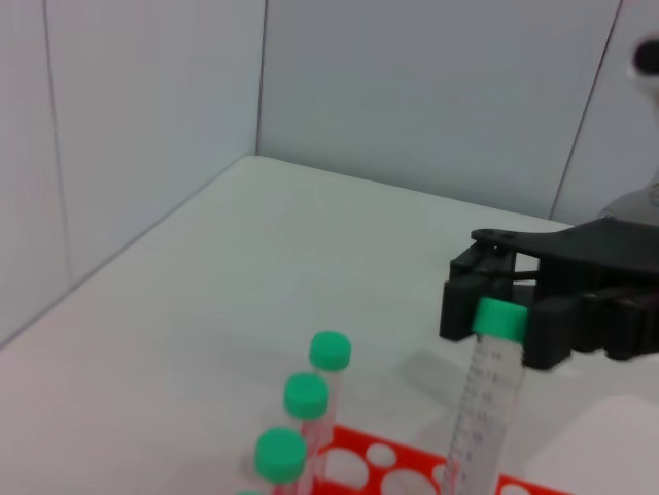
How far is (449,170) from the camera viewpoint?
77.8 cm

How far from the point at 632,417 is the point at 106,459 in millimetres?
373

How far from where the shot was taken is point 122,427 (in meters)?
0.396

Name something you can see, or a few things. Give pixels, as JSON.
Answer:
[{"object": "green cap", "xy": [500, 320]}]

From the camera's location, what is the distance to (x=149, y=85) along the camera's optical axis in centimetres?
53.1

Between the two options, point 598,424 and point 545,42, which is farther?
point 545,42

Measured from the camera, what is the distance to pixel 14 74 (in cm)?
38.1

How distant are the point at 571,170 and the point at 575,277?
53.1 cm

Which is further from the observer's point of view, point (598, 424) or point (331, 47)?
point (331, 47)

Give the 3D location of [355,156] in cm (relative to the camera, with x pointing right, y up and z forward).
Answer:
(4.2, 11.9, 79.3)

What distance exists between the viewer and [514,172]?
30.01 inches

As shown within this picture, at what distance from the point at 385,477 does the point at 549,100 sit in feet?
1.745

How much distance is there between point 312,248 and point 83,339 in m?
0.239

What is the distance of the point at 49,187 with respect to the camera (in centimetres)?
44.5

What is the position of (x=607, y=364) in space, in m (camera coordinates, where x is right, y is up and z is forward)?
(0.236, -0.095, 0.525)

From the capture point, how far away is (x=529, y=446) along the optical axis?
0.432 m

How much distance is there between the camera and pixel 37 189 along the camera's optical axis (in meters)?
0.433
